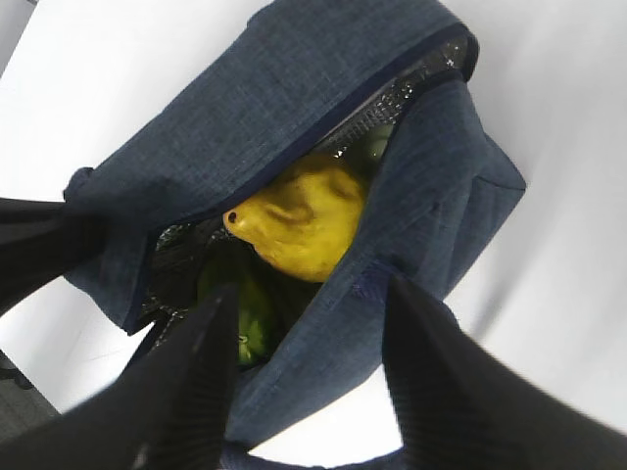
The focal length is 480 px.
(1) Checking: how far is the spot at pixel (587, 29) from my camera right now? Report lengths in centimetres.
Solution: Roughly 31.6cm.
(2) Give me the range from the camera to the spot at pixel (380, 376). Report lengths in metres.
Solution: Depth: 0.348m.
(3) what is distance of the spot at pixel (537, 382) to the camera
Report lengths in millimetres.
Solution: 310mm or so.
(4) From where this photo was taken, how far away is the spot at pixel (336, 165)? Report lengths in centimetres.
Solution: Around 24.8cm.
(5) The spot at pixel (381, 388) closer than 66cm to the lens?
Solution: Yes.
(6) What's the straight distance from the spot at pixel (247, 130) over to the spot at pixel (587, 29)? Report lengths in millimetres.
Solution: They're about 258mm apart.
